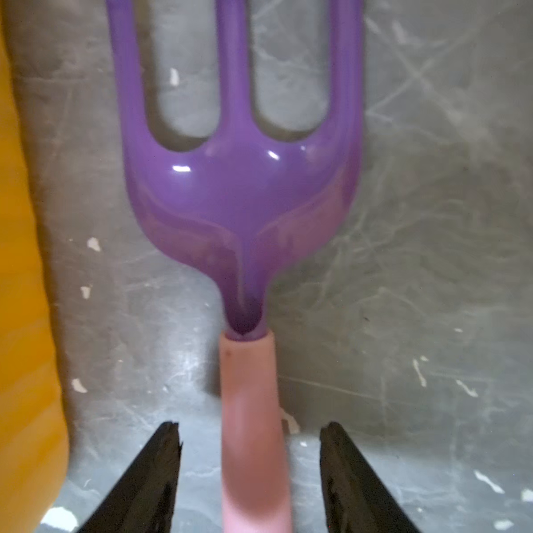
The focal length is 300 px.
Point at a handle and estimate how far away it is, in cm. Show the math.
Location: (254, 465)
Endpoints: (221, 435), (282, 431)
Span in the image = sqrt((282 - 221)^2 + (435 - 431)^2) = 61 px
Real span ≈ 1.9 cm
Depth = focal length * real span / span in the image = 300 * 1.9 / 61 = 9.3 cm
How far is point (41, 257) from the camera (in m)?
0.113
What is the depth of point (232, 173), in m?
0.089
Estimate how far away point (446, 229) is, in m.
0.089
